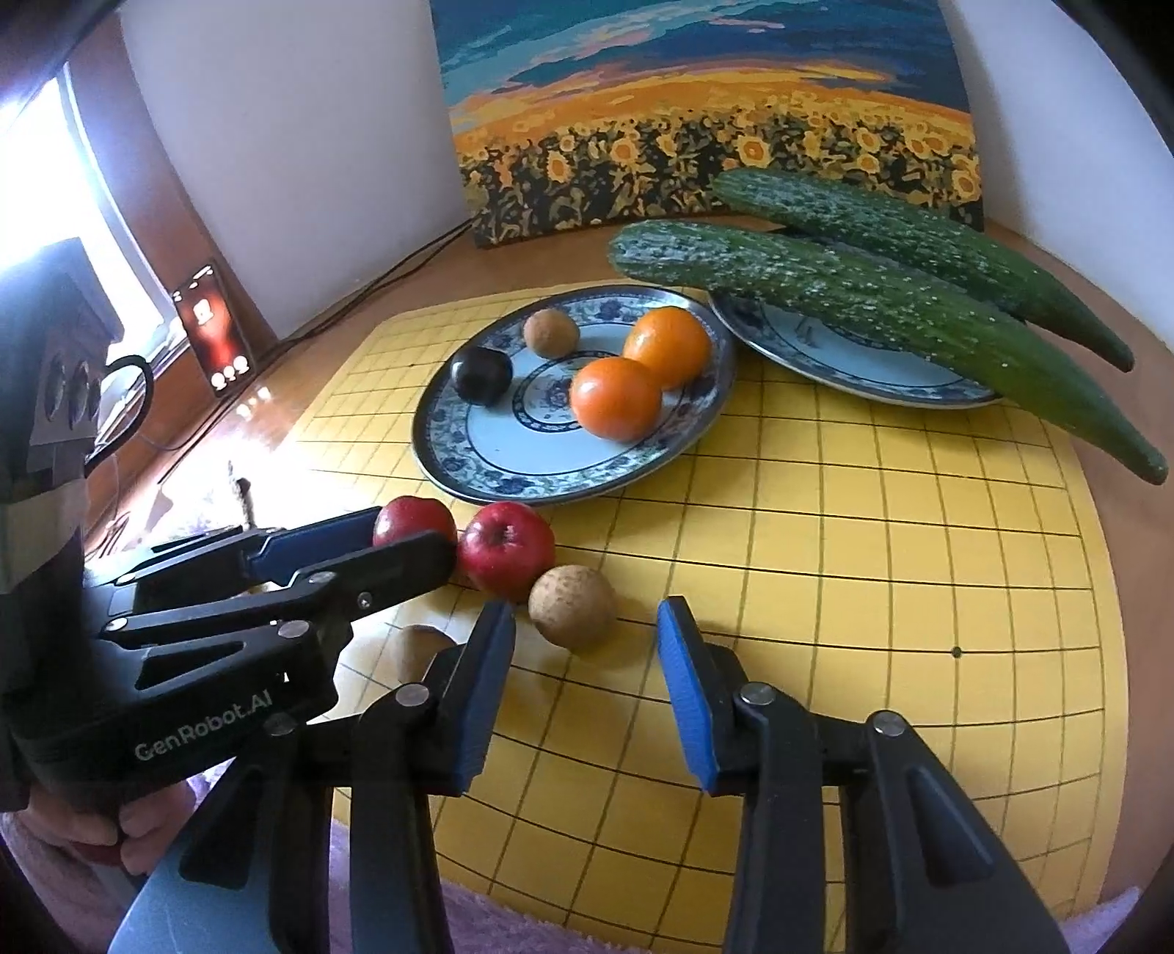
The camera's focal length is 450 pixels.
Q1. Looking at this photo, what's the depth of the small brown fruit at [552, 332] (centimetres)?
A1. 20.3 centimetres

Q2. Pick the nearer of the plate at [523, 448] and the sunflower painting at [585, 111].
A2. the plate

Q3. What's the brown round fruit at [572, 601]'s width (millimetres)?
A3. 24 millimetres

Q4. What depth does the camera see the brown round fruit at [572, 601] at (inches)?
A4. 4.7 inches

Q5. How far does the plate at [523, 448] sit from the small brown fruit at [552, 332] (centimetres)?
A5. 6.1 centimetres

